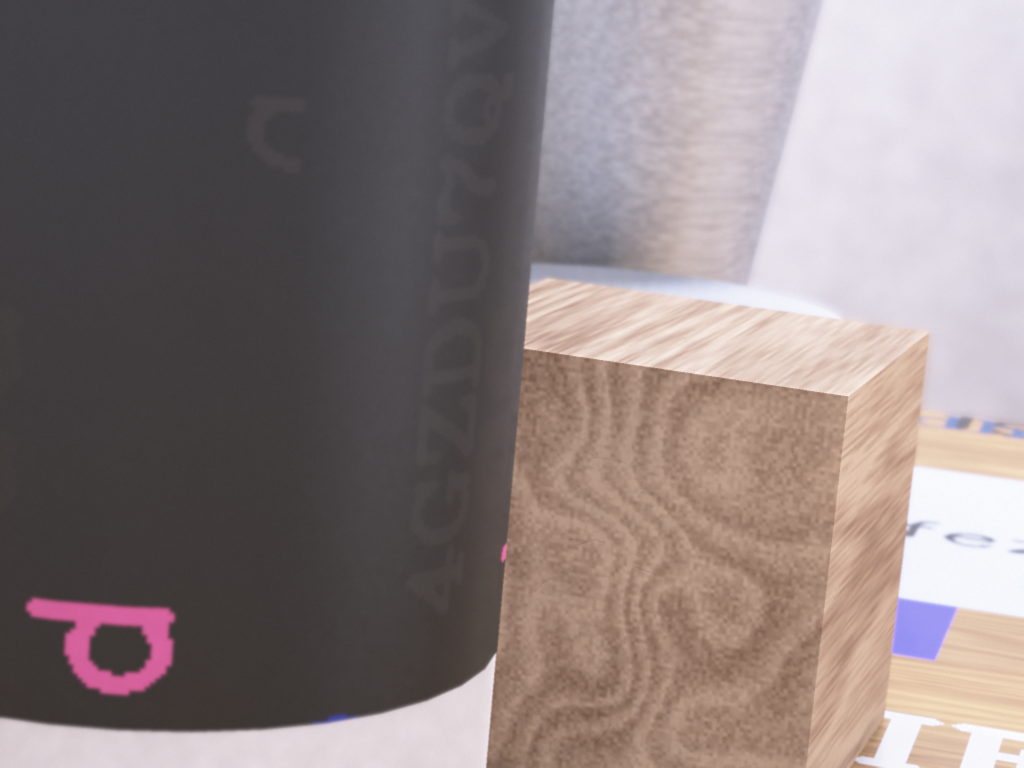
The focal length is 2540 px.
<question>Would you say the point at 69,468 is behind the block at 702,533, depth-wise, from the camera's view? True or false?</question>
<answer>False</answer>
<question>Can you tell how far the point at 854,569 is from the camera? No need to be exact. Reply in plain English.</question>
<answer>The z-distance from the camera to the point at 854,569 is 295 millimetres.</answer>
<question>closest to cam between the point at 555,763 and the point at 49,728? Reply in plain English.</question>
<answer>Comparing the point at 555,763 and the point at 49,728, the smaller distance from the camera belongs to the point at 49,728.</answer>
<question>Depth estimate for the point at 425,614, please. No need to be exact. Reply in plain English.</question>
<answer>The point at 425,614 sits 196 millimetres from the camera.</answer>
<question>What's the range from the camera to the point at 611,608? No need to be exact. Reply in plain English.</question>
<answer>From where the picture was taken, the point at 611,608 is about 288 millimetres away.</answer>
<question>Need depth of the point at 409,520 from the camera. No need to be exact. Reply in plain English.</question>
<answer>The point at 409,520 lies at roughly 193 millimetres from the camera.</answer>
